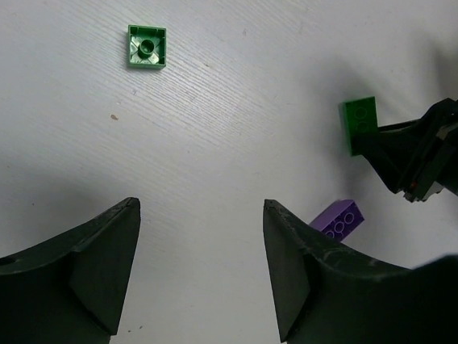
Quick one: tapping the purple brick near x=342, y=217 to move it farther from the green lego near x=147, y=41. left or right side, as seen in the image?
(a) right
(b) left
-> b
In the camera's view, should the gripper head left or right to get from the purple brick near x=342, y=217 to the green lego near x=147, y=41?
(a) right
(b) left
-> b
